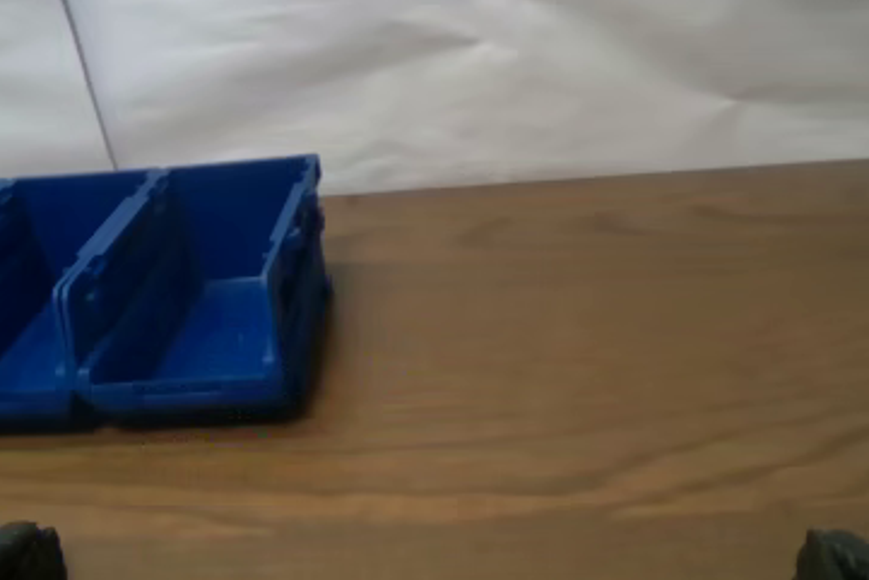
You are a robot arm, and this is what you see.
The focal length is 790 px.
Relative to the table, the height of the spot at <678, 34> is 109 millimeters.
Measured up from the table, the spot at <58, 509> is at 0 millimeters.
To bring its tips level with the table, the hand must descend 171 millimeters.
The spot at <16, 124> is 79 millimeters above the table.
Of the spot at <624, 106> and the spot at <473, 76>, the spot at <473, 76> is higher.
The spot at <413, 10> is 138 millimeters above the table.
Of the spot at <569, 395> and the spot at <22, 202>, the spot at <569, 395> is lower.
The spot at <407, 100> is 76 millimeters above the table.
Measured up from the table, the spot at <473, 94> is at 77 millimeters.
